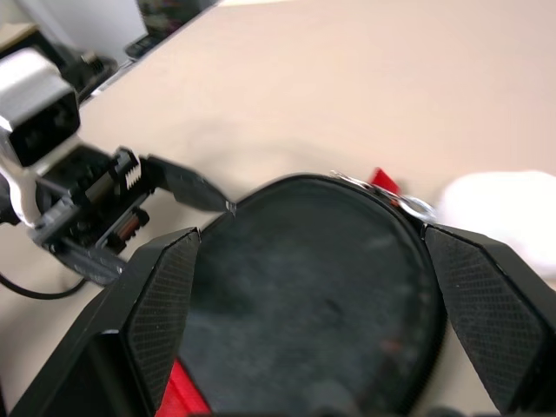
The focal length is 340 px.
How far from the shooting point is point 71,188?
0.19 m

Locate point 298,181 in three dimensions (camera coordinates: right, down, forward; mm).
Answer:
(19, -21, 265)

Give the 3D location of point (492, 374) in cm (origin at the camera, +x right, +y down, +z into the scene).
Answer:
(4.6, 3.5, 7.1)

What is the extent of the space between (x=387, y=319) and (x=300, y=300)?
53 mm

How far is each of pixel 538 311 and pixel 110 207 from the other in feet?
0.72

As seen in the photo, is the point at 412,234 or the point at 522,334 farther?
the point at 412,234

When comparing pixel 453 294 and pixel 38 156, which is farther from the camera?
pixel 38 156

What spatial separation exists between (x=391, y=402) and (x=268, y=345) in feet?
0.24

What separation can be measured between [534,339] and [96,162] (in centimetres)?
21.5

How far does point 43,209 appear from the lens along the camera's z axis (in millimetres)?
200

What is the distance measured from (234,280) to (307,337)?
6.6 cm

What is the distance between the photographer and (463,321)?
82 millimetres

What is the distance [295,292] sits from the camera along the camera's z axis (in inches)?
8.56

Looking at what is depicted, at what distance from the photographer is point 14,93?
6.38 inches

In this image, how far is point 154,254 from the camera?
0.08 m

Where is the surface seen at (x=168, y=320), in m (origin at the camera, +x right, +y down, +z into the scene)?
(-0.024, 0.025, 0.077)

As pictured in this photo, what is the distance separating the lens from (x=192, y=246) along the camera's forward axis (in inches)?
3.87

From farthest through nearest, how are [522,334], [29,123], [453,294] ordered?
[29,123], [453,294], [522,334]

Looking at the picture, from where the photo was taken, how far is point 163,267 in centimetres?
7.6

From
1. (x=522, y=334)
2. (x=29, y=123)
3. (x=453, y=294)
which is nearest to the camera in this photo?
(x=522, y=334)

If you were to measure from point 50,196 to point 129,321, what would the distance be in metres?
0.17

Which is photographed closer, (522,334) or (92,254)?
(522,334)

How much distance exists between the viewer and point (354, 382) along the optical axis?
0.17 m
